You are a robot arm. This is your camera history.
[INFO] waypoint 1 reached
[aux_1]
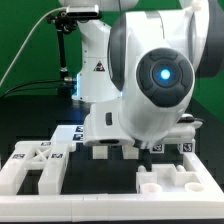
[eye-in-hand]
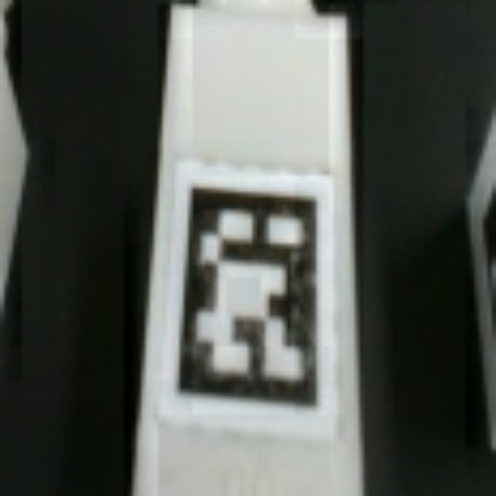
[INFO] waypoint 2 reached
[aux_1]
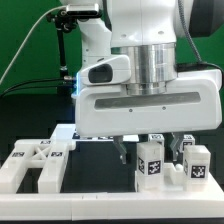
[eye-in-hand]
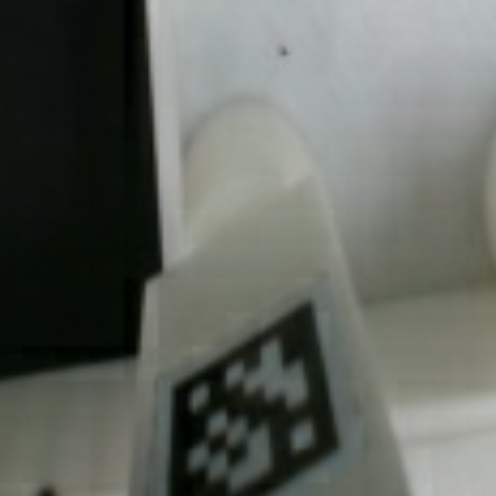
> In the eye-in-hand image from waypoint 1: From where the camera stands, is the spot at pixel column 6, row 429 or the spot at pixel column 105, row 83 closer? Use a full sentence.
Between the spot at pixel column 6, row 429 and the spot at pixel column 105, row 83, the one closer to the camera is the spot at pixel column 6, row 429.
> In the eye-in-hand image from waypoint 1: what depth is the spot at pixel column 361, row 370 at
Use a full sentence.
From the lens, the spot at pixel column 361, row 370 is about 127mm away.
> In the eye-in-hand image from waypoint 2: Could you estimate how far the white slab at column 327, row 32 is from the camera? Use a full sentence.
The distance between the lens and the white slab at column 327, row 32 is 138mm.
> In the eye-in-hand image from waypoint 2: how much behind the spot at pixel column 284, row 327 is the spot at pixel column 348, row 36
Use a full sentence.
The difference in camera distance, the spot at pixel column 348, row 36 minus the spot at pixel column 284, row 327, is 47mm.
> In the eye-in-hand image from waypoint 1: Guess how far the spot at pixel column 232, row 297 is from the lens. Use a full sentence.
The spot at pixel column 232, row 297 has a depth from the camera of 97mm.
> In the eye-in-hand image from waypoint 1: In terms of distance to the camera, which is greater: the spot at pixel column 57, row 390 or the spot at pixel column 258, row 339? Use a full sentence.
Of the spot at pixel column 57, row 390 and the spot at pixel column 258, row 339, the one sitting further away is the spot at pixel column 57, row 390.
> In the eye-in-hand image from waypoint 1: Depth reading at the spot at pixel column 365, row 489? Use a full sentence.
The depth at the spot at pixel column 365, row 489 is 121mm.
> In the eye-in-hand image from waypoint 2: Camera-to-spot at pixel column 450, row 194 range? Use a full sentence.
The spot at pixel column 450, row 194 has a depth from the camera of 149mm.
